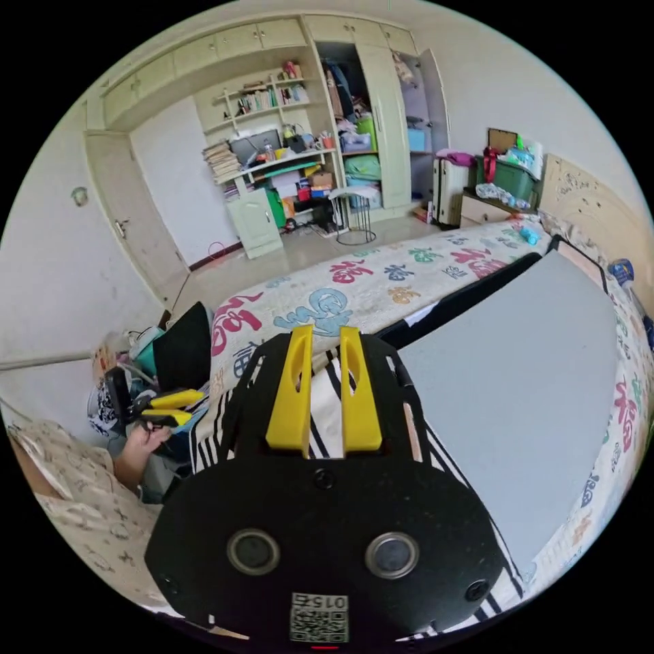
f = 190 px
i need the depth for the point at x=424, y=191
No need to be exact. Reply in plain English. Approximately 2.7 meters.
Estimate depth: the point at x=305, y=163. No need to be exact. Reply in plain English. Close to 2.0 meters.
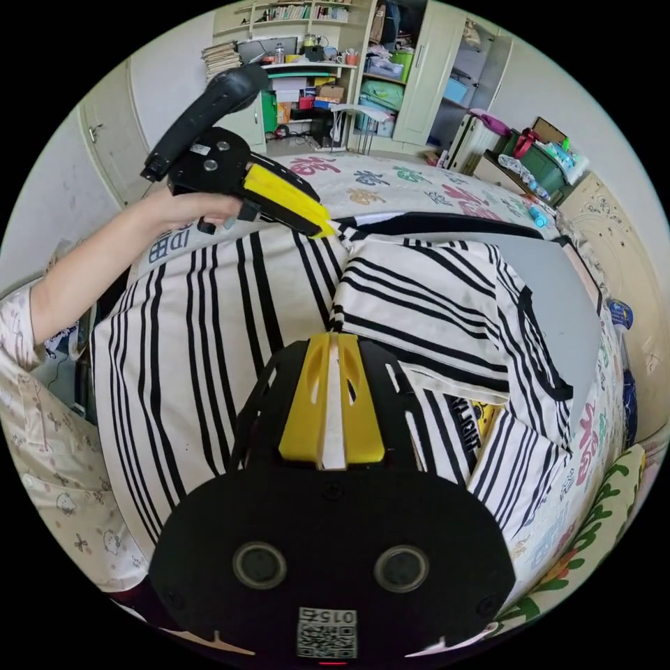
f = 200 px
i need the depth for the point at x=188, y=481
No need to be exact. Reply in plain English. Approximately 0.2 meters.
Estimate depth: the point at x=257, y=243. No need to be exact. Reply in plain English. Close to 0.3 meters.
